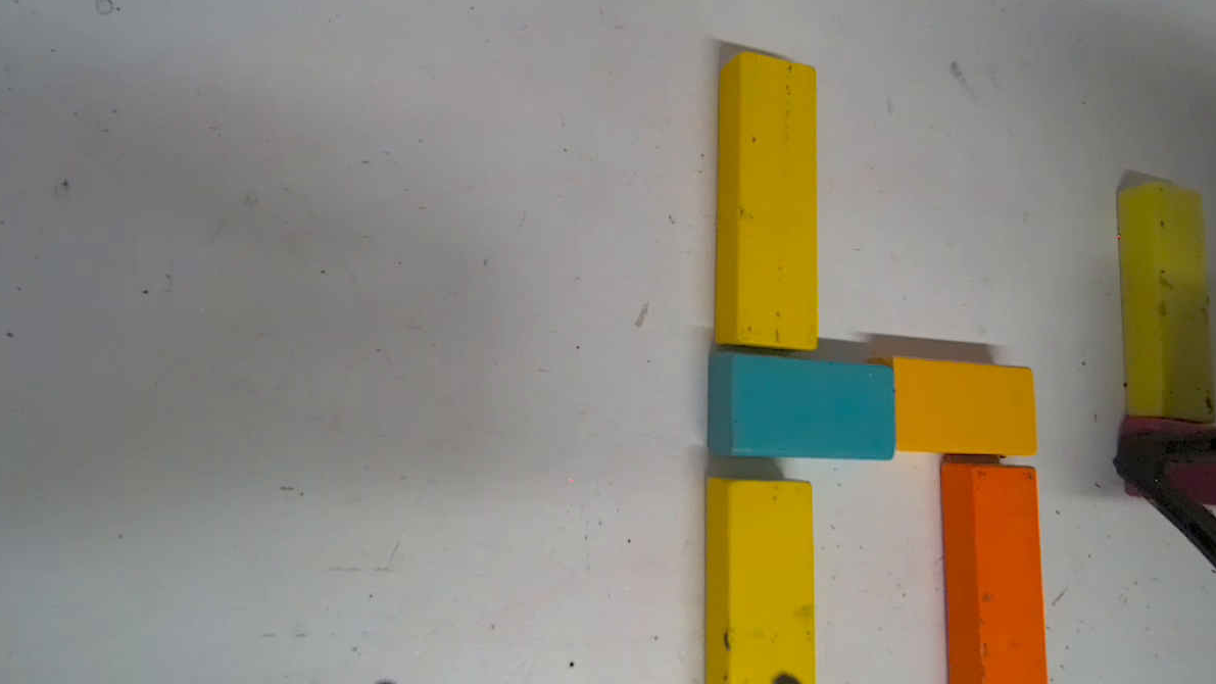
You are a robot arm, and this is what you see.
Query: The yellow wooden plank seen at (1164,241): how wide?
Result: about 3.3 cm
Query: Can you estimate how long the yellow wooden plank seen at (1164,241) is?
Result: about 8.9 cm
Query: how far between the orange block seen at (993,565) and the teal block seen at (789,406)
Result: about 9.2 cm
